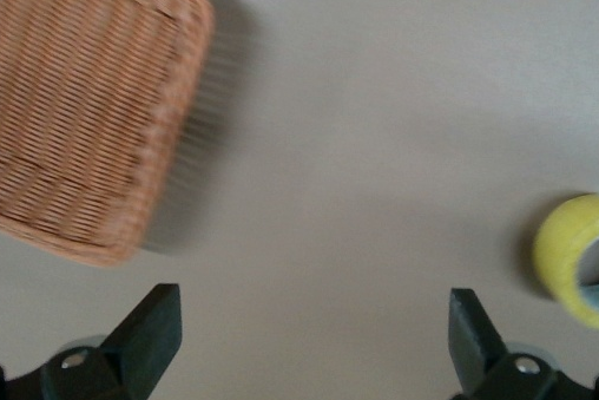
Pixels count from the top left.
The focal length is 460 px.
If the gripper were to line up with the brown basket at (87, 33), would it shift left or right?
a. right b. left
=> b
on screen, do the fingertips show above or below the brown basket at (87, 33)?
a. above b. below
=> b
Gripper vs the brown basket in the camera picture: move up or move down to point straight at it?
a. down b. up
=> b
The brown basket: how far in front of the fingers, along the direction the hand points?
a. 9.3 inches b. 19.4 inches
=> a
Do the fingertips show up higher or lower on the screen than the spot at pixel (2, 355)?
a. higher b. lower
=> a
